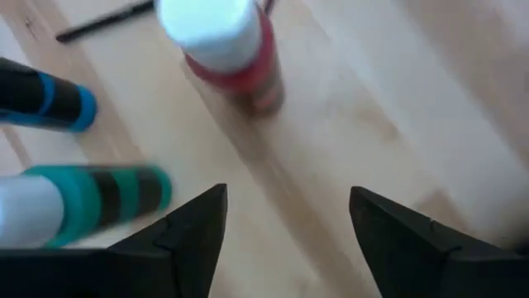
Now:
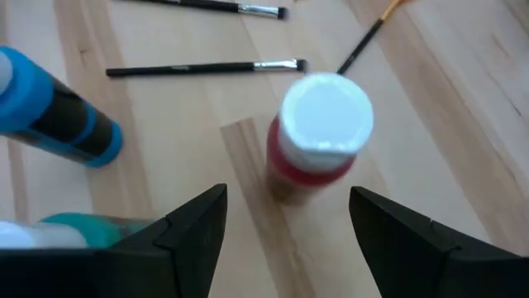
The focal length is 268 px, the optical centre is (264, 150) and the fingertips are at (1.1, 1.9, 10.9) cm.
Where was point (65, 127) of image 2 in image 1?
[21, 99]
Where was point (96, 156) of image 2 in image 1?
[73, 122]
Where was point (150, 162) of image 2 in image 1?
[126, 115]
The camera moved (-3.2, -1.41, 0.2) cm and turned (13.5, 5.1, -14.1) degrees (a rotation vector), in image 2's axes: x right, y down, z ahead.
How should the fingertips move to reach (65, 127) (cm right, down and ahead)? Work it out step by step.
In image 1: (21, 99)
Lens distortion: small
Without the rotation = (21, 99) rotated by (-13.5, -5.1, 14.1) degrees = (0, 98)
Disparity in x = 0 − 65 = -65 px
Pixels from centre = 0 − 264 = -264 px
Depth = (focal length × move right − pixels from centre × move ahead) / disparity = (268 × (-3.2) − (-264) × 0.2) / (-65) = (-857.6 − (-52.8)) / (-65) = -804.8 / (-65) = 12.4 cm
Right of the camera = (x − centre x) × depth / focal length = (65 − 264) × 12.4 / 268 = -9.2 cm
Down from the camera = (y − centre y) × depth / focal length = (127 − 150) × 12.4 / 268 = -1.1 cm
Offset = (right, down, depth) − fingertips = (-9.2, -1.1, 12.4) − (1.1, 1.9, 10.9) = (-10.3, -3.0, 1.5) cm
Between the fingers? no
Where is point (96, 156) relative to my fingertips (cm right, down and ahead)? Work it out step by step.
In image 1: (73, 122)
Lens distortion: small
Without the rotation = (73, 122) rotated by (-13.5, -5.1, 14.1) degrees = (44, 134)
Disparity in x = 44 − 96 = -52 px
Pixels from centre = 44 − 264 = -220 px
Depth = (focal length × move right − pixels from centre × move ahead) / disparity = (268 × (-3.2) − (-220) × 0.2) / (-52) = (-857.6 − (-44)) / (-52) = -813.6 / (-52) = 15.6 cm
Right of the camera = (x − centre x) × depth / focal length = (96 − 264) × 15.6 / 268 = -9.8 cm
Down from the camera = (y − centre y) × depth / focal length = (156 − 150) × 15.6 / 268 = 0.3 cm
Offset = (right, down, depth) − fingertips = (-9.8, 0.3, 15.6) − (1.1, 1.9, 10.9) = (-10.9, -1.6, 4.7) cm
Between the fingers? no
